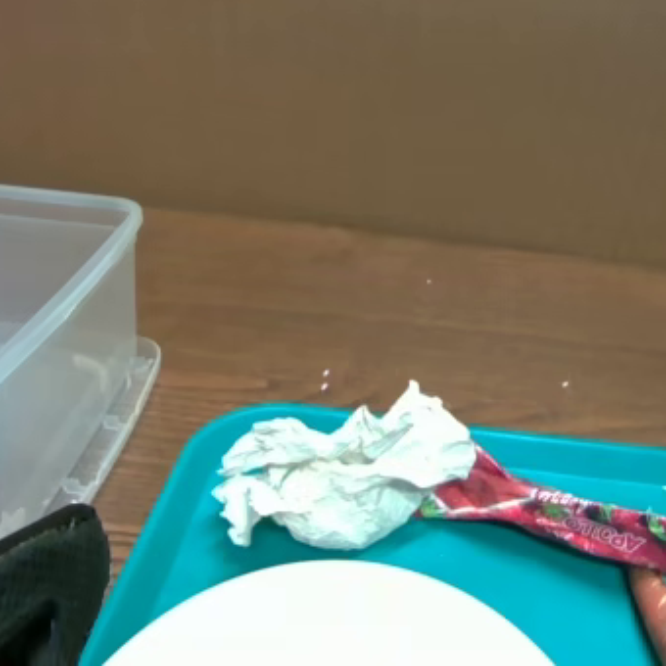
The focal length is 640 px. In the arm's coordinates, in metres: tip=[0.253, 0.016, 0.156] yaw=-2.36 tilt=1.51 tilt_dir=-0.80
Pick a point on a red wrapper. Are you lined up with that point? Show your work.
Red wrapper: at (631, 537)
Where the gripper would land if lowered vertically: below the image
Error right in the image ≈ 0.117 m
Error up in the image ≈ 0.132 m
Image right, in the arm's axes = (cos(yaw), sin(yaw)) = (cos(-2.36), sin(-2.36)) = (-0.710, -0.704)
Image up, in the arm's axes = (-sin(yaw), cos(yaw)) = (0.704, -0.710)
Move = error right × image right + error up × image up = 0.117 × (-0.710, -0.704) + 0.132 × (0.704, -0.710) = (0.010, -0.176) m
New position = tip + move = (0.253, 0.016) + (0.010, -0.176) = (0.263, -0.160) m
Length of the move = √(0.010² + (-0.176)²) = 0.176 m
Lined up (within 0.02 m)? 0.176 ≥ 0.02, so no
